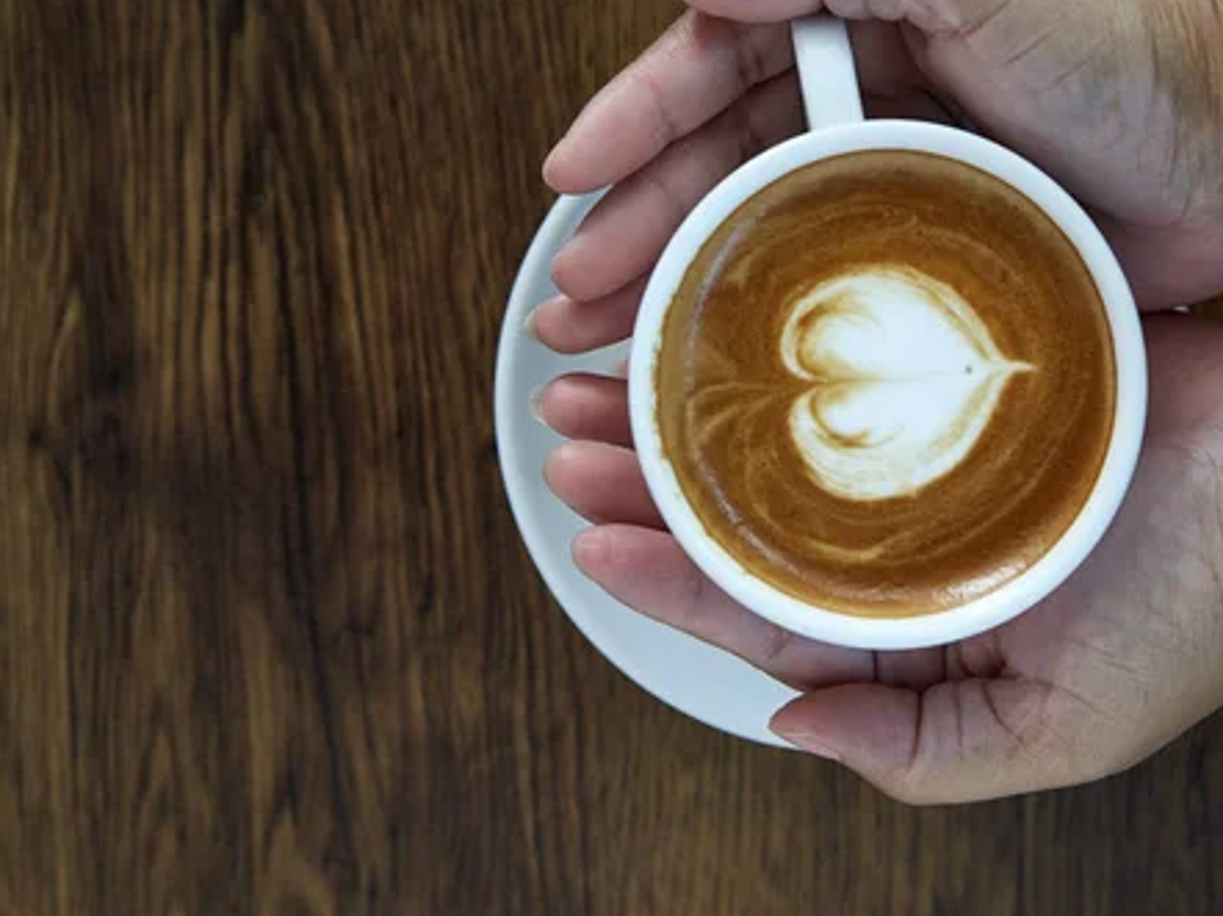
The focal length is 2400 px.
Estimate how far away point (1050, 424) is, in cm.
45.0
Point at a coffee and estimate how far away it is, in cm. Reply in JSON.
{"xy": [884, 383], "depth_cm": 44.8}
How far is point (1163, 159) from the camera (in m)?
0.461
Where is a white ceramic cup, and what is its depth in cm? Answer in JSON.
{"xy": [848, 139], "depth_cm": 43.7}
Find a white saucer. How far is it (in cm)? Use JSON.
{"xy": [554, 521], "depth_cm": 48.6}
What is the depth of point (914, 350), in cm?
44.8
